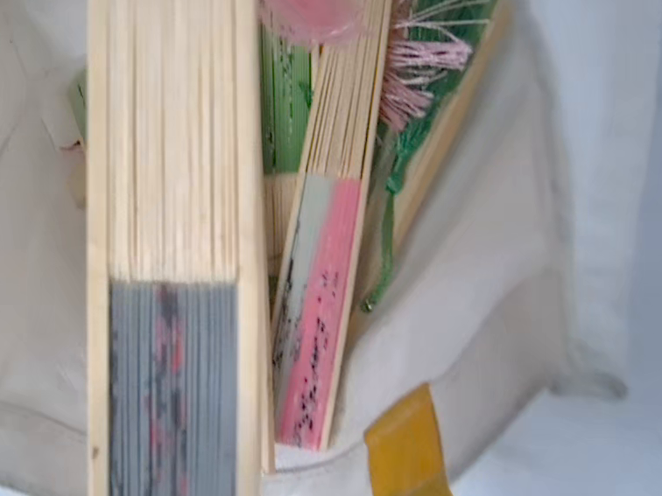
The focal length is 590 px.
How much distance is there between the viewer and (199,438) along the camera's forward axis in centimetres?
8.1

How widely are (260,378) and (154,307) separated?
0.018 m

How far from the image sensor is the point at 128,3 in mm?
87

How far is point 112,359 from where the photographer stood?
8.1cm

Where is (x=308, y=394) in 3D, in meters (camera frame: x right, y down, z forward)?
(-0.010, 0.054, 0.231)

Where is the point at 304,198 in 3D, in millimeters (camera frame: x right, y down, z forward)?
(-13, -17, 239)

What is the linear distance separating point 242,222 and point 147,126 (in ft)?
0.064

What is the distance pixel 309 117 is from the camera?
0.239 metres

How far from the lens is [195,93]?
0.088 meters

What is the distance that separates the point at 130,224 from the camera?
8.4 centimetres

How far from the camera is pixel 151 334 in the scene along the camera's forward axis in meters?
0.082

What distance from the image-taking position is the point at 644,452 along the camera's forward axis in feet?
0.799

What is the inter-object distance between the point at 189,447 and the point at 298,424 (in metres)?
0.154

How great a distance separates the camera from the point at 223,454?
8.1 centimetres

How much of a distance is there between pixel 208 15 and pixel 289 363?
162 mm

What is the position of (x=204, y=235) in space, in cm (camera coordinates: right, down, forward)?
(-1.9, -0.2, 8.5)
